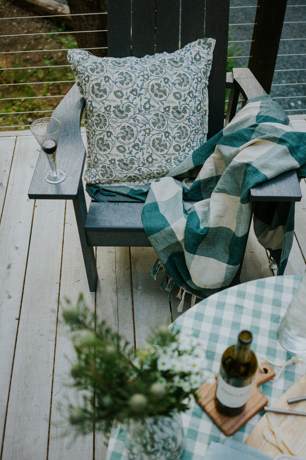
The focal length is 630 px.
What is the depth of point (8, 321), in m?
2.541
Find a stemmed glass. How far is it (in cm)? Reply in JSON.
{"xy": [49, 144], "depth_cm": 219.0}
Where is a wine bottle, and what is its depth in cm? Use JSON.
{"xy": [236, 375], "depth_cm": 154.4}
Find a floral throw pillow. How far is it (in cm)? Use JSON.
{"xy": [143, 111], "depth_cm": 248.6}
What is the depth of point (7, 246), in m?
2.835
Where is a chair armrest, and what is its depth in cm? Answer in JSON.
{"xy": [281, 181], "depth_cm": 217.5}
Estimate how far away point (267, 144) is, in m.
2.258
